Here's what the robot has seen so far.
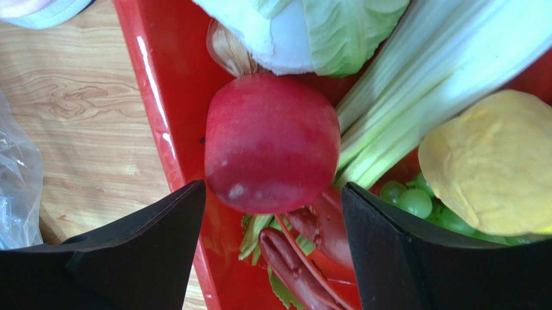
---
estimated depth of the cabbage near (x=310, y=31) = 10.8 cm
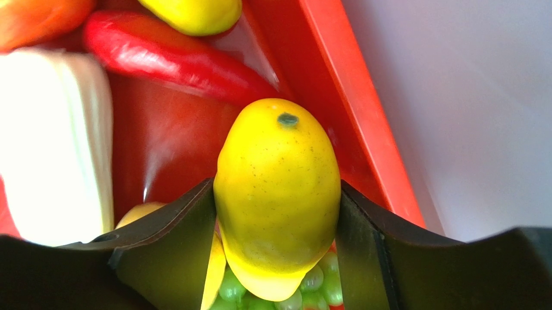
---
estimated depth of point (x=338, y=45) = 10.0 cm
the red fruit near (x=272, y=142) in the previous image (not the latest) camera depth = 12.7 cm
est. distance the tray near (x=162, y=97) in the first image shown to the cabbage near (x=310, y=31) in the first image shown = 7.6 cm
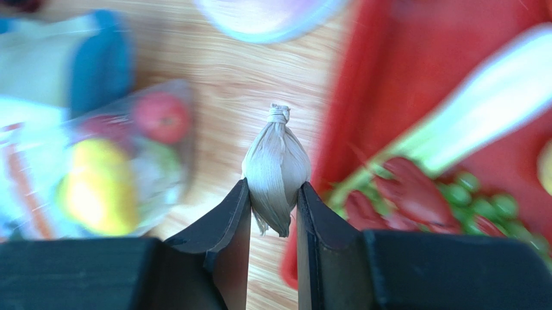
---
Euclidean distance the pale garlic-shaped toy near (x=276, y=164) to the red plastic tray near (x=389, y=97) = 24.3 cm
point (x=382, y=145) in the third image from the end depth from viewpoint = 16.0 cm
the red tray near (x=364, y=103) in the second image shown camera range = 10.9 cm
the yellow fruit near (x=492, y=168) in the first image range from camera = 11.3 cm
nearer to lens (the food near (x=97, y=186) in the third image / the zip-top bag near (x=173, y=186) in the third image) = the food
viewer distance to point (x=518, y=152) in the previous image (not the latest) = 21.3 cm
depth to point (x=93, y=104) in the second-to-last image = 12.0 cm
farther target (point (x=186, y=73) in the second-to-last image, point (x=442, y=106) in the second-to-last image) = point (x=442, y=106) in the second-to-last image
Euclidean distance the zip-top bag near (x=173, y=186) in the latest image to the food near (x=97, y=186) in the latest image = 10.6 cm
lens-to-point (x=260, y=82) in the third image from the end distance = 13.8 cm
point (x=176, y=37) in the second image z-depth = 13.1 cm
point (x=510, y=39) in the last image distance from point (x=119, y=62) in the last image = 45.4 cm
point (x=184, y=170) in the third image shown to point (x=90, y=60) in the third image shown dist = 19.2 cm
